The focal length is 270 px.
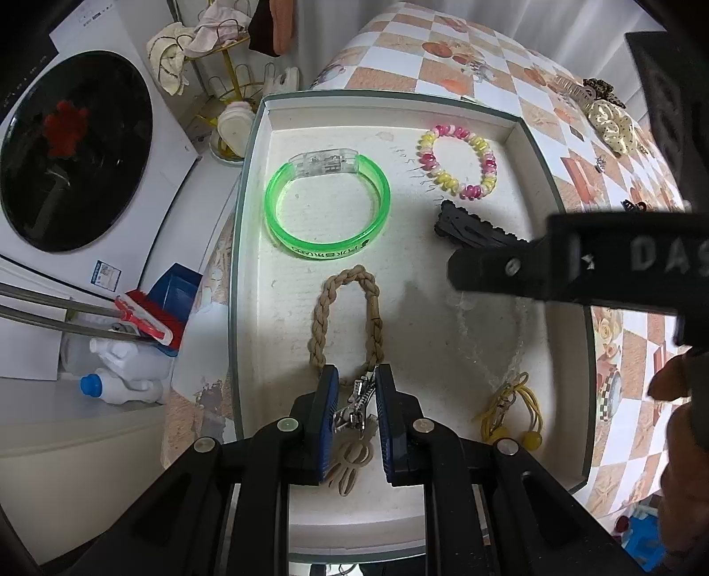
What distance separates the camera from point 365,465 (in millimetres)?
136

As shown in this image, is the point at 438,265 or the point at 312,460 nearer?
the point at 312,460

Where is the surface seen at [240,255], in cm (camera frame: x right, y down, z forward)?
(-5.9, -2.4, 12.8)

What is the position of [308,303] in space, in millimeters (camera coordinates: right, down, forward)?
(-27, 0, 152)

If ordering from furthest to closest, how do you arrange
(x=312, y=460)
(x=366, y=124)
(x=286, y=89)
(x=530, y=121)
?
(x=286, y=89)
(x=530, y=121)
(x=366, y=124)
(x=312, y=460)

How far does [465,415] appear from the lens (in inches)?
5.67

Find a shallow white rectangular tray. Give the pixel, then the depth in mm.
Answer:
[248,186], 138 mm

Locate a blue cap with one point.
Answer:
(91, 385)

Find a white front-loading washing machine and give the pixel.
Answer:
[66,150]

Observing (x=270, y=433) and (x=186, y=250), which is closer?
(x=270, y=433)

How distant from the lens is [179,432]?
14.0 centimetres

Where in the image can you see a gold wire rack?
(231,84)

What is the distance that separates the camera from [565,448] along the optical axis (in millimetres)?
135

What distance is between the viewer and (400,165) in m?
0.173

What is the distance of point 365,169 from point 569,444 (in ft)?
0.783

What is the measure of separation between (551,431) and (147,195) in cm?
98.0

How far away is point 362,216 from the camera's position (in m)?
0.164

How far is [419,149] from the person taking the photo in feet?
0.582

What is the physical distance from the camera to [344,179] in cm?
16.9

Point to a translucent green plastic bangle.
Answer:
[328, 208]

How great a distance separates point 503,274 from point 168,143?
94.4cm

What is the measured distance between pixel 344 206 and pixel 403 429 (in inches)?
5.27
